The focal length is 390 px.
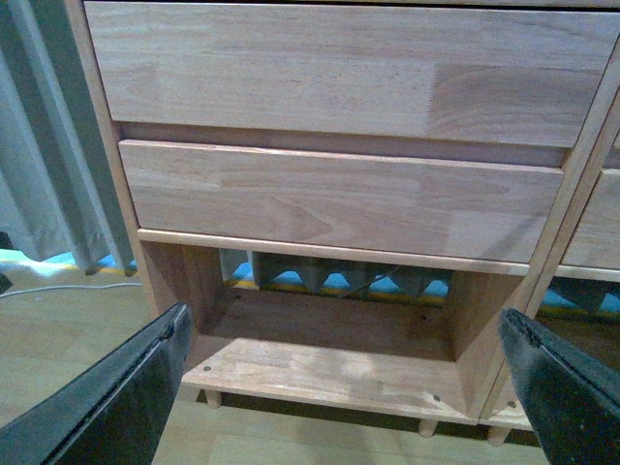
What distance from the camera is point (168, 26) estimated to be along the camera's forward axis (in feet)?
1.334

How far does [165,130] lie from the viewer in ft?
1.577

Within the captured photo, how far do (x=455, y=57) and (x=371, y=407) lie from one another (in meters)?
0.589

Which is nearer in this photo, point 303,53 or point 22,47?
point 303,53

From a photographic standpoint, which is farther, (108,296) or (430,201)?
(108,296)

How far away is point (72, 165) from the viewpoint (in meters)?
1.047

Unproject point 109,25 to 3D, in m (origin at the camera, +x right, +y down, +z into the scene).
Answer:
(-0.216, -0.230, 0.415)

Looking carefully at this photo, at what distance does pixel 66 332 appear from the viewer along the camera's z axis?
3.312ft

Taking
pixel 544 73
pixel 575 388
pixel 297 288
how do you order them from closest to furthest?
pixel 575 388 < pixel 544 73 < pixel 297 288

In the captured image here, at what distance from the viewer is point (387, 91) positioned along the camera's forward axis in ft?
1.341

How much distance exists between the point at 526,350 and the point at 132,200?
21.39 inches

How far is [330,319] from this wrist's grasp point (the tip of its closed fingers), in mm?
818

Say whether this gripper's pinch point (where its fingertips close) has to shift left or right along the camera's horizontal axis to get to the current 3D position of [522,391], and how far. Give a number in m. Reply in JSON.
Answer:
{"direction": "right", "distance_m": 0.042}

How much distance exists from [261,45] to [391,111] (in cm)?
15.5

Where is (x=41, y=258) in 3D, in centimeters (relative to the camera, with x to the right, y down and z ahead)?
(-86.6, 6.5, 123.7)

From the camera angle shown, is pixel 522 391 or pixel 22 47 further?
pixel 22 47

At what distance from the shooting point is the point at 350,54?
39.5 cm

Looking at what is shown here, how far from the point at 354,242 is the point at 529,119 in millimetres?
245

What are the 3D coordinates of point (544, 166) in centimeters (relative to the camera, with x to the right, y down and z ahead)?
(27.0, -8.2, 43.9)

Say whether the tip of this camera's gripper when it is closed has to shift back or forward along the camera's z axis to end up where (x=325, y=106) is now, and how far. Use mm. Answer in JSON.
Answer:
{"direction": "forward", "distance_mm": 324}

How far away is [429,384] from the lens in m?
0.748

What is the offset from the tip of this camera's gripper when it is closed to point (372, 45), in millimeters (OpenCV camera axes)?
(55, -216, 286)

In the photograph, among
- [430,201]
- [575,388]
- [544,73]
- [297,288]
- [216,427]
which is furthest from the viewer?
[297,288]

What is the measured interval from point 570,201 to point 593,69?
0.148 metres

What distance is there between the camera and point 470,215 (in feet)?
1.553

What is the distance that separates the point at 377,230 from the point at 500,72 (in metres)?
0.221

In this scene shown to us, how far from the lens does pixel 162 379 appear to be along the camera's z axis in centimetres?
8.5
